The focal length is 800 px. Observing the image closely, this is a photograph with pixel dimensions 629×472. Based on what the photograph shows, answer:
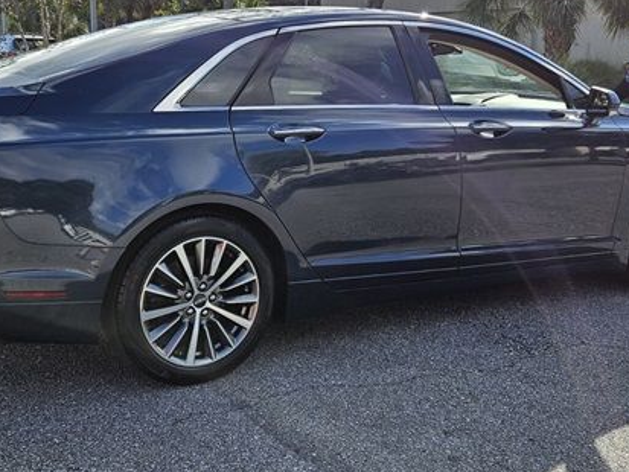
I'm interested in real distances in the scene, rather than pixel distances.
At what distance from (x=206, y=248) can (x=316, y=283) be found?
1.97 feet

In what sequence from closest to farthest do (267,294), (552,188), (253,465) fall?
(253,465)
(267,294)
(552,188)

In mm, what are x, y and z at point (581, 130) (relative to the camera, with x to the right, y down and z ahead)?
(1461, -582, 4473)

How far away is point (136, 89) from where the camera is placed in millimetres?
3349

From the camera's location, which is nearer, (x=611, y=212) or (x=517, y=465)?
(x=517, y=465)

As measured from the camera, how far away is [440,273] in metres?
4.13

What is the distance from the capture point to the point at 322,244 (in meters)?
3.74

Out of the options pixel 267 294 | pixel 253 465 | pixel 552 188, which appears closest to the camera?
pixel 253 465

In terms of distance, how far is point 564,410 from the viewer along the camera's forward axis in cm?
341

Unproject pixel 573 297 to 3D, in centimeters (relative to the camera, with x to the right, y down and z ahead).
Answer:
(155, 37, 489)

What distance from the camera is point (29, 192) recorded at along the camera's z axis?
303 cm

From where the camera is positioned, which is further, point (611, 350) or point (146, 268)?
point (611, 350)

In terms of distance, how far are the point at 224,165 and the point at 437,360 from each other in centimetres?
141

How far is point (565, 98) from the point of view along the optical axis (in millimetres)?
4569

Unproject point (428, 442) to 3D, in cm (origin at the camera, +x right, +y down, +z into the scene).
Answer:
(44, 79, 311)

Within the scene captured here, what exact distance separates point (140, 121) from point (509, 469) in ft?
6.46

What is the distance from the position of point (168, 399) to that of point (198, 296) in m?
0.45

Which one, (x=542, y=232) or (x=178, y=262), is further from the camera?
(x=542, y=232)

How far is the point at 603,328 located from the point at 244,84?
2.34m

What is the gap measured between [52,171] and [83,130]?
216 millimetres

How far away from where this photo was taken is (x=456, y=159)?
13.2 ft

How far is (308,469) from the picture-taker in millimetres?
2874

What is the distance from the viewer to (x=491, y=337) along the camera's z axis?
420cm
